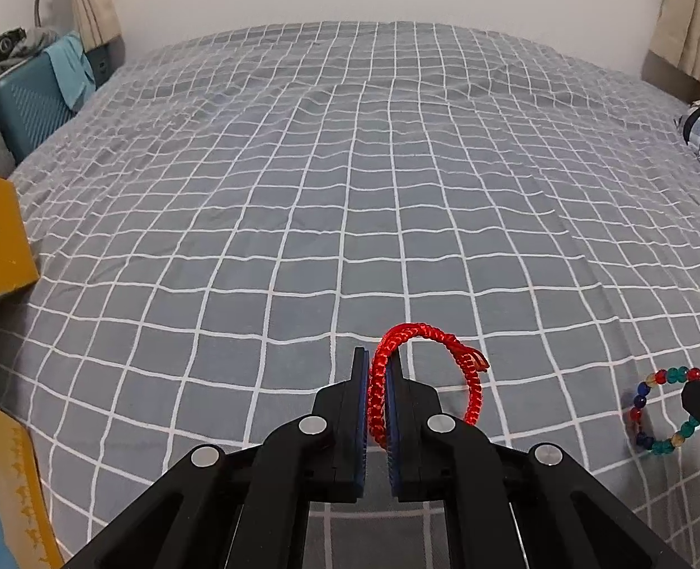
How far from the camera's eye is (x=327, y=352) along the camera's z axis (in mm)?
211

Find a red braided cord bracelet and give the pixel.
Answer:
(433, 344)

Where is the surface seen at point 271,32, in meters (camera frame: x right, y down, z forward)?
(-0.223, -0.664, 0.719)

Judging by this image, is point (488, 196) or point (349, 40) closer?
point (488, 196)

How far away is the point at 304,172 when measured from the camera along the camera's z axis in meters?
0.366

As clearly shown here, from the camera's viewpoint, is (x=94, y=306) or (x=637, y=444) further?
(x=94, y=306)

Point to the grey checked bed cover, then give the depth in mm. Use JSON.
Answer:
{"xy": [377, 191], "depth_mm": 337}

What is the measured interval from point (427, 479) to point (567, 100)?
78.6cm

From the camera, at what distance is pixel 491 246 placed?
0.901 feet

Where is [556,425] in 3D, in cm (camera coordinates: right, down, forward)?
(12.3, 8.7, 16.9)

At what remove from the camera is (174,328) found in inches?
8.79

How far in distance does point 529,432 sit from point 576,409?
0.040 m

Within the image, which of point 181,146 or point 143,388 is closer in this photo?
point 143,388

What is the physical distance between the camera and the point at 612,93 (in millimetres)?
579

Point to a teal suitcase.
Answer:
(31,107)

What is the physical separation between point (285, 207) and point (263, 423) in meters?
0.205

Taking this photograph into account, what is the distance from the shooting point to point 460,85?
0.557m

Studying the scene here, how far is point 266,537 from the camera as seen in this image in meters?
0.042

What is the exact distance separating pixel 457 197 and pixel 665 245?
0.273 m

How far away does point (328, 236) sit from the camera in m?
0.289
